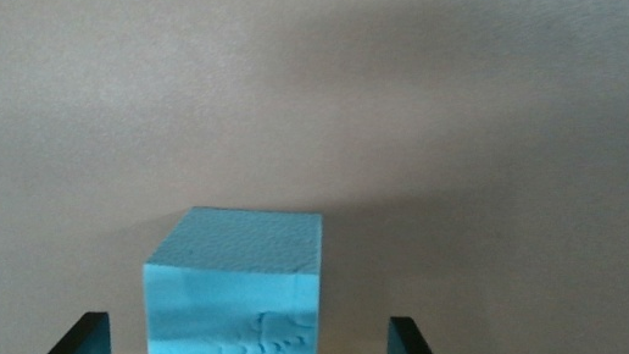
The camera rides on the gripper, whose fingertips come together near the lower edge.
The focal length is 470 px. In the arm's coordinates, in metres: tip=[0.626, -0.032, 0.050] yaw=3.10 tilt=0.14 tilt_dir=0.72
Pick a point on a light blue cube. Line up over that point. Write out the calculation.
Light blue cube: at (235, 333)
Where the gripper would land: (249, 341)
Gap right in the picture: about -0.003 m
Gap up in the picture: about 0.005 m
Picture right, in the arm's axes = (cos(yaw), sin(yaw)) = (cos(3.10), sin(3.10)) = (-0.999, 0.042)
Picture up, in the arm's axes = (-sin(yaw), cos(yaw)) = (-0.042, -0.999)
Move = gap right * picture right + gap up * picture up = -0.003 * (-0.999, 0.042) + 0.005 * (-0.042, -0.999) = (0.003, -0.005) m
Target = tip + move = (0.626, -0.032) + (0.003, -0.005) = (0.629, -0.037) m
Length of the move = sqrt(0.003^2 + (-0.005)^2) = 0.006 m
Lined up to begin with (within 0.02 m)? 0.006 < 0.02, so yes
